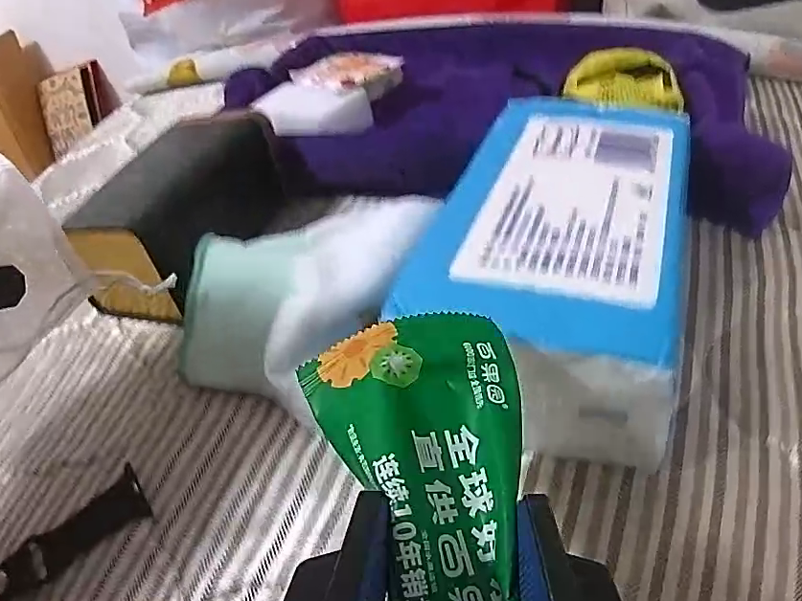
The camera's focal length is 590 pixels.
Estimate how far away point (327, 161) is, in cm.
31.9
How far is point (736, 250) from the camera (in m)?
0.260
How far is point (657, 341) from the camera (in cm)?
15.4
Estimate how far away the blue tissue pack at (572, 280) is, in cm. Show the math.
True size ≈ 8.9 cm
Opposite edges: (406, 261), (684, 293)
Size in pixels = √((684 - 406)² + (293 - 261)²) = 280 px
Depth = focal length · true size / size in pixels = 590 · 8.9 / 280 = 18.8 cm
